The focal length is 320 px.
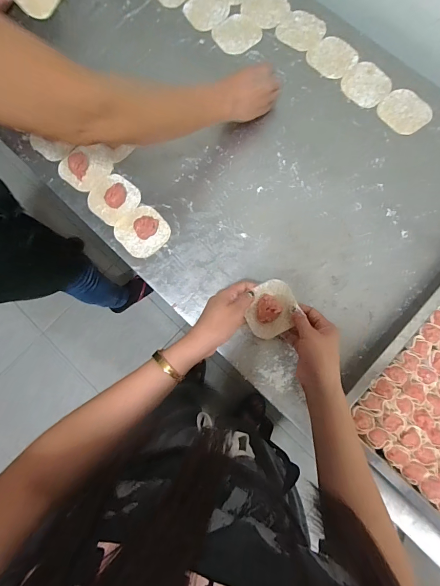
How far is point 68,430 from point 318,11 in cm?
83.9

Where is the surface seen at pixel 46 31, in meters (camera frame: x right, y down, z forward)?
(-0.311, -0.469, 0.552)

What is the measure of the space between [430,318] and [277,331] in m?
0.224

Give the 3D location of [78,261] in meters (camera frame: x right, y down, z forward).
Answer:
(-0.371, -0.085, 0.832)

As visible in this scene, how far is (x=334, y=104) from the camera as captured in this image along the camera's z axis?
56.4 centimetres

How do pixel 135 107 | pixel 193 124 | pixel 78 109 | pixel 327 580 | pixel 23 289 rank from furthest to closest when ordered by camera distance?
1. pixel 23 289
2. pixel 193 124
3. pixel 135 107
4. pixel 78 109
5. pixel 327 580

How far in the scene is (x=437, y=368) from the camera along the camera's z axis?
46.8 cm

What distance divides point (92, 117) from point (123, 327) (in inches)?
45.36

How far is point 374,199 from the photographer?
54.1 cm

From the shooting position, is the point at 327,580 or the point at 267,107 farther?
the point at 267,107

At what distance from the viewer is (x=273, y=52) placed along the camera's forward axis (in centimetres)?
58.1

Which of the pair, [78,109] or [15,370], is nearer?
[78,109]

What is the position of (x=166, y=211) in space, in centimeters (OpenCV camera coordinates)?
(-9.1, -14.0, 53.8)

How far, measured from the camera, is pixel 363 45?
23.14 inches

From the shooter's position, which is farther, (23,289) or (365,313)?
(23,289)

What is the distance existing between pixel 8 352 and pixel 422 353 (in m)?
1.424

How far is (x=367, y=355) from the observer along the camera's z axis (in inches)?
19.81

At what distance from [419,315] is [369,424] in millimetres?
169

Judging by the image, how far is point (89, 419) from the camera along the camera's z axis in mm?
328

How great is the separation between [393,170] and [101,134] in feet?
1.540

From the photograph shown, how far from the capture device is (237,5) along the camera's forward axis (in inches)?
23.41

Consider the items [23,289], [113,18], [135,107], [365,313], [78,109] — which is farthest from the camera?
[23,289]

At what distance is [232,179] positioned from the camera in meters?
0.546
